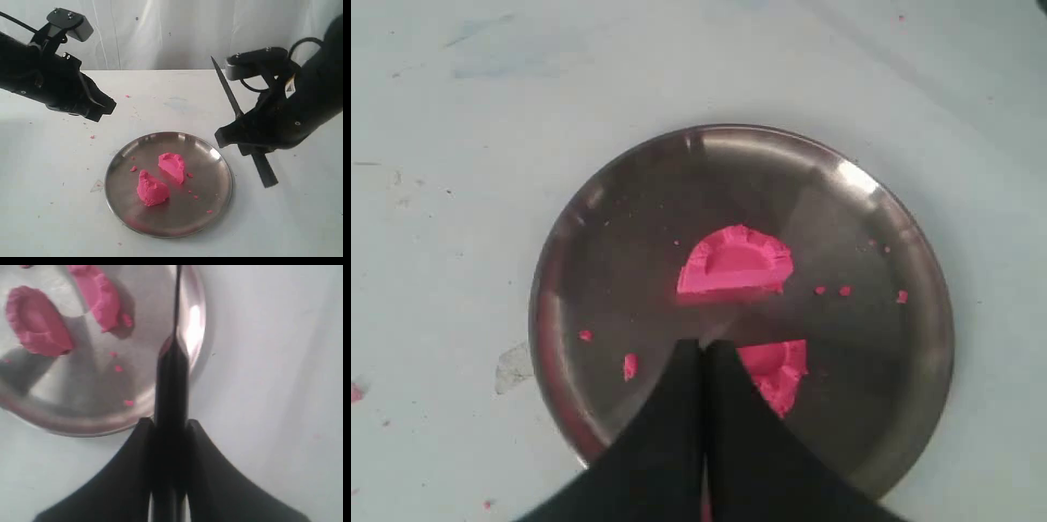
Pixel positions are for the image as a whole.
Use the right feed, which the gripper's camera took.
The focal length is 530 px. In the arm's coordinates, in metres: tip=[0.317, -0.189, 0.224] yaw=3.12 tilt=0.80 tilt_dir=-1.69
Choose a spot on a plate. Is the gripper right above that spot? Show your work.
Plate: pixel (873, 327)
Going straight down, the gripper lands at: (664, 445)
Error right in the image ≈ 0.132 m
Error up in the image ≈ 0.072 m
Image right, in the arm's axes = (cos(yaw), sin(yaw)) = (cos(3.12), sin(3.12)) = (-1.000, 0.022)
Image up, in the arm's axes = (-sin(yaw), cos(yaw)) = (-0.022, -1.000)
Move = error right · image right + error up · image up = 0.132 · (-1.000, 0.022) + 0.072 · (-0.022, -1.000) = (-0.134, -0.069) m
Target = tip + move = (0.317, -0.189) + (-0.134, -0.069) = (0.183, -0.258) m
Length of the move = √((-0.134)² + (-0.069)²) = 0.151 m
Lined up (within 0.02 m)? 0.151 ≥ 0.02, so no
